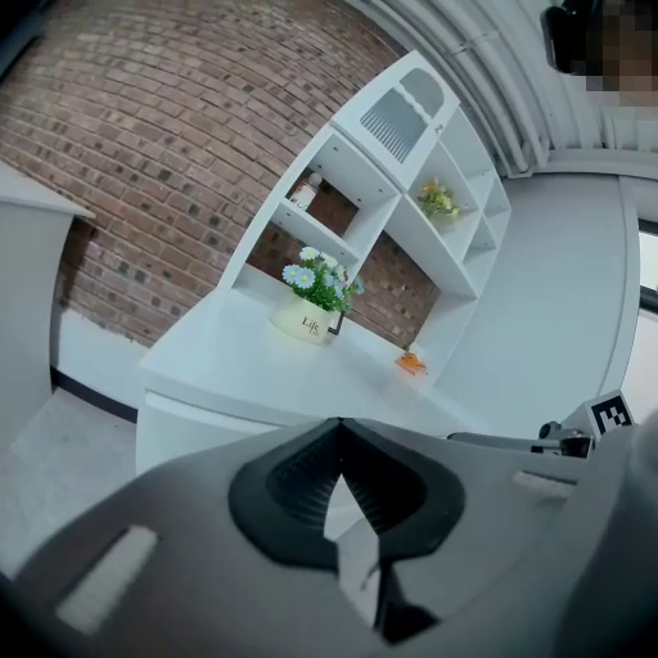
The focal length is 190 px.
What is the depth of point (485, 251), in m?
0.92
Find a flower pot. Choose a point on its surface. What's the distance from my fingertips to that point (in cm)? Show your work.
Where the fingertips would meet: at (352, 414), depth ≈ 11.0 cm
Flower pot: at (296, 316), depth ≈ 37.4 cm
Ahead = object depth - fingertip depth = 37.4 - 11.0 = 26.4 cm
Right of the fingertips ≈ -9.2 cm
Down from the fingertips ≈ -7.0 cm
Distance = sqrt(ahead^2 + right^2 + down^2) = sqrt(26.4^2 + (-9.2)^2 + (-7.0)^2) = 28.8 cm
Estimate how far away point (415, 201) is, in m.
0.77
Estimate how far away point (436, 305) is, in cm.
108.6
